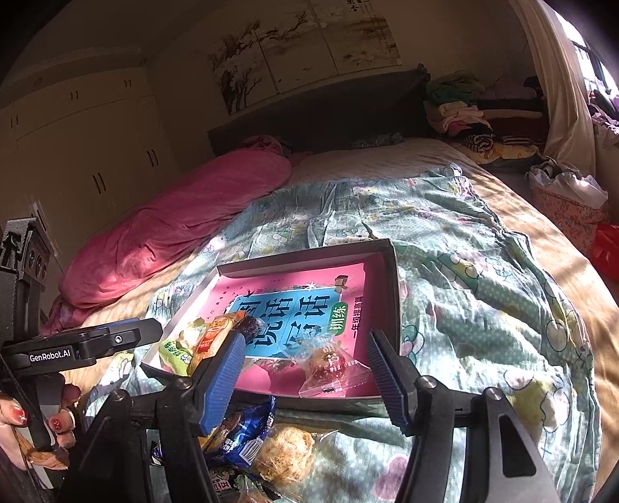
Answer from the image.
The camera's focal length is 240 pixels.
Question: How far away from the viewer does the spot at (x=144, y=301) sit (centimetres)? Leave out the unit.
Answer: 46.8

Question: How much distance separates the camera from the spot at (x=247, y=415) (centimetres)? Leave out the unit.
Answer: 14.2

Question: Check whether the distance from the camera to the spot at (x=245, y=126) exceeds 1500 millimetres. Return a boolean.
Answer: True

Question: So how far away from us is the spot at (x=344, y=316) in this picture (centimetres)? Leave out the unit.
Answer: 25.7

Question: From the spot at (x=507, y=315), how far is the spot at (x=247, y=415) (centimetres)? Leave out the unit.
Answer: 25.1

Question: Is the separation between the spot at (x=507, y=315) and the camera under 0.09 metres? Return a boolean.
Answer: False

